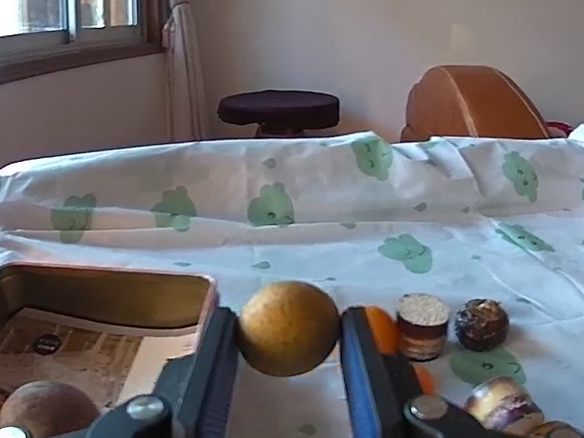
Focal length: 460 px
the small yellow-brown fruit near (290, 320) depth value - 109 mm
width of the small yellow-brown fruit near (290, 320) in scene - 25 mm
line length the small yellow-brown fruit near (290, 320) to the brown round fruit near (48, 408) - 119 mm
